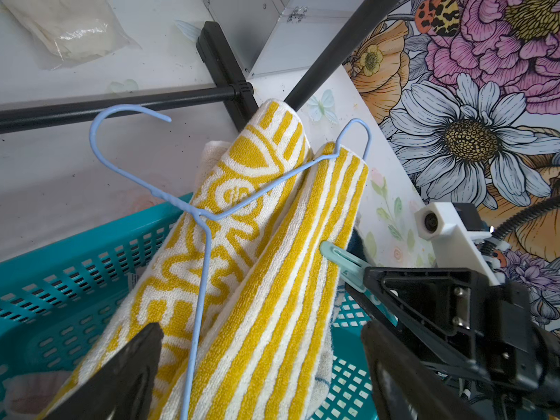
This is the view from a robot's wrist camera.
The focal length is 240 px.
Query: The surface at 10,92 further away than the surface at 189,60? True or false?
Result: False
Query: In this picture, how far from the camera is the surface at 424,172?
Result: 63.8 centimetres
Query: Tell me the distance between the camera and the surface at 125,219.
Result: 16.6 centimetres
